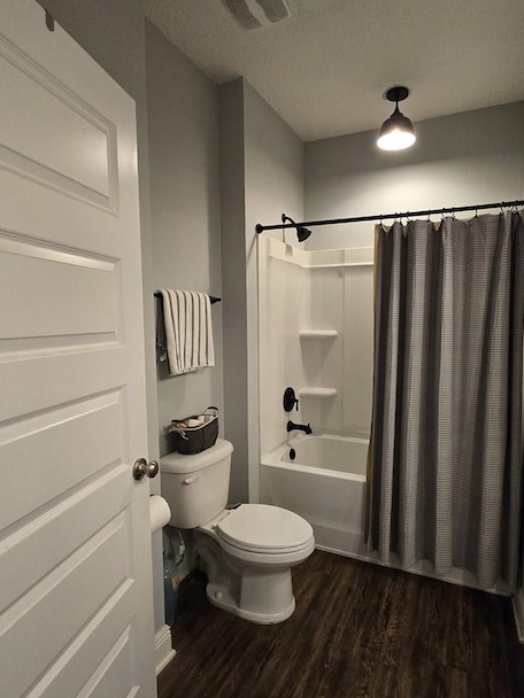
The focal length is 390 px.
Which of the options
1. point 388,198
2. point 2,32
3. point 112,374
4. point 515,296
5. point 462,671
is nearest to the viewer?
point 2,32

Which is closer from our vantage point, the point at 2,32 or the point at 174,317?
the point at 2,32

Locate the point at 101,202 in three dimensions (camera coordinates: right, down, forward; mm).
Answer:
(-414, -385, 1060)

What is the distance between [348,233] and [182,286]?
145 cm

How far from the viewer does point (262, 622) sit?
1.76 metres

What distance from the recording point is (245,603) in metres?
1.81

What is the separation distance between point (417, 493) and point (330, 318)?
54.1 inches

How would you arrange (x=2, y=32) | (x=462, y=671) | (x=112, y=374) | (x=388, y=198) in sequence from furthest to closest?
(x=388, y=198), (x=462, y=671), (x=112, y=374), (x=2, y=32)

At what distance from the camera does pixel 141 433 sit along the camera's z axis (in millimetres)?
1248

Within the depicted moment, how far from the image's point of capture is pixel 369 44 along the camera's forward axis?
6.03 ft

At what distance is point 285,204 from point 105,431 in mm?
2122

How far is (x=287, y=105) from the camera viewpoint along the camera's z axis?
2434 millimetres

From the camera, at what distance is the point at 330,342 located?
292 cm

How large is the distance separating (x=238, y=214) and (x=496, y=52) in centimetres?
153

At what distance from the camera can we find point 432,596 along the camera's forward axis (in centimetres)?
187

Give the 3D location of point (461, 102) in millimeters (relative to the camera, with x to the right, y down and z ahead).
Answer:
(1245, -1532, 2295)

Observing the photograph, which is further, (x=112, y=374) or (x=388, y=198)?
(x=388, y=198)

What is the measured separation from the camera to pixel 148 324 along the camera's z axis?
1.56 m

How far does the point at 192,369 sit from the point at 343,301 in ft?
4.46

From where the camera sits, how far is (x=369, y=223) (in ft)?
9.10

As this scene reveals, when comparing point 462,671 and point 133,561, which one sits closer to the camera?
point 133,561

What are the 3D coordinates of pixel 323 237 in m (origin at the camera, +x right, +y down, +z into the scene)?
(0.48, -0.86, 2.93)

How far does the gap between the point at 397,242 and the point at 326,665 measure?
1953 mm
